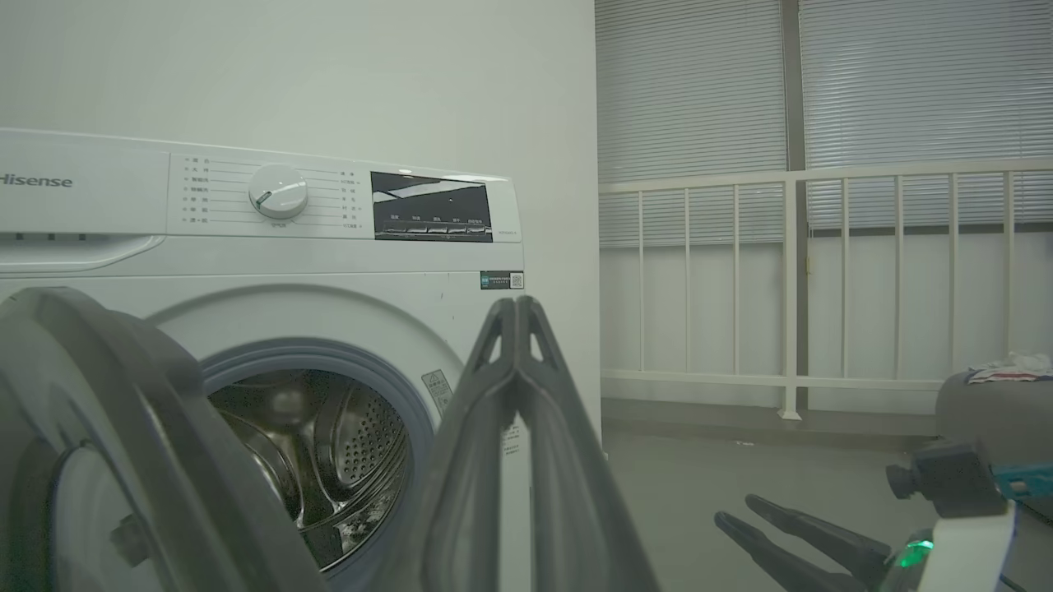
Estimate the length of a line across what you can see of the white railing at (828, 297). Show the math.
Physical size ≈ 92.7 cm
Edge pixels: (821, 169), (834, 387)
Size in the image = √((834 − 821)² + (387 − 169)²) = 218 px
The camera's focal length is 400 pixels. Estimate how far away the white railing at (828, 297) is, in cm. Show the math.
Distance from the camera = focal length × physical size / size in the image = 400 × 92.7 / 218 = 170.1 cm
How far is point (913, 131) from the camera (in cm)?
165.9
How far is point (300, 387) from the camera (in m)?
0.78
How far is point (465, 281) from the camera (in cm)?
52.2
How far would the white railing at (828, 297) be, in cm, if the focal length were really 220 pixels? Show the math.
Distance from the camera = focal length × physical size / size in the image = 220 × 92.7 / 218 = 93.6 cm
